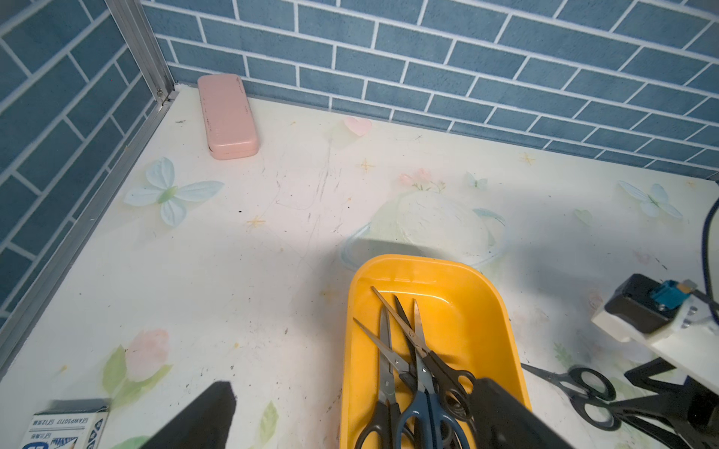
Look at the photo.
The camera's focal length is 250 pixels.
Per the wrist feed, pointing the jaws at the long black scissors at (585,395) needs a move down.
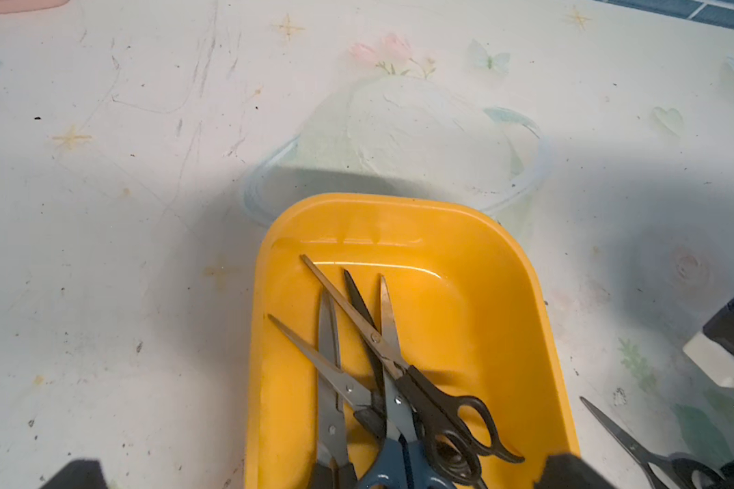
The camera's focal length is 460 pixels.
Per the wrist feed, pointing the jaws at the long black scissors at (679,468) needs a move down.
